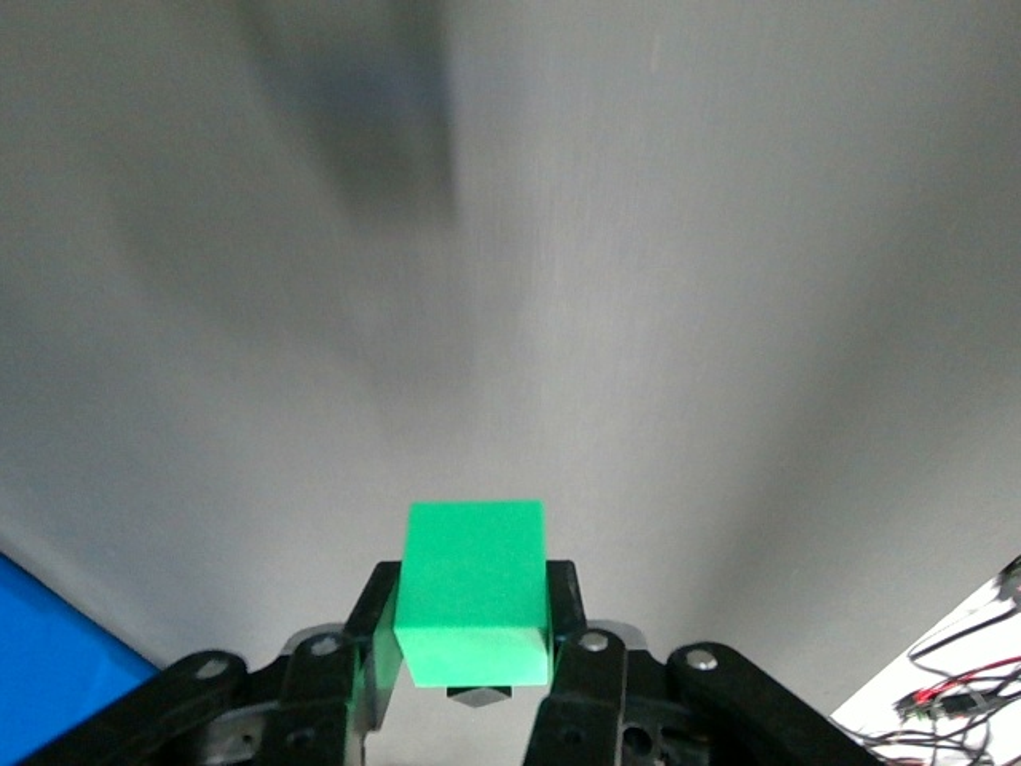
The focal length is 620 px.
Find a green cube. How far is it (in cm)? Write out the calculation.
Position in the image: (474, 592)
Endpoints: (471, 502), (474, 689)
Size in pixels = √((474 - 471)² + (689 - 502)²) = 187 px
Actual size ≈ 4.6 cm
Distance from the camera = focal length · actual size / size in pixels = 620 · 4.6 / 187 = 15.3 cm
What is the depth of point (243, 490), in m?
0.31
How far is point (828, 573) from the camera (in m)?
0.41
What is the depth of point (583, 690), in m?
0.10
